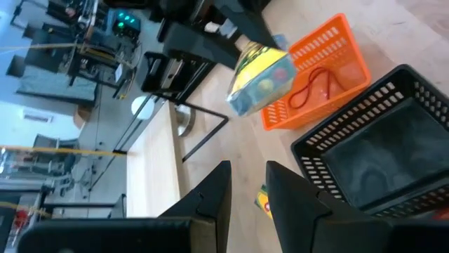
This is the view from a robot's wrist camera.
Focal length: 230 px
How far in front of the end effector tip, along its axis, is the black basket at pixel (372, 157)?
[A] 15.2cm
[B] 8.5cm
A
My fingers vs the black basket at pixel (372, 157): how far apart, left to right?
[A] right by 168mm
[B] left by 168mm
A
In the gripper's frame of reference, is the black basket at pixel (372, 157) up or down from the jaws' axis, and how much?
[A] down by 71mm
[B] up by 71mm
A
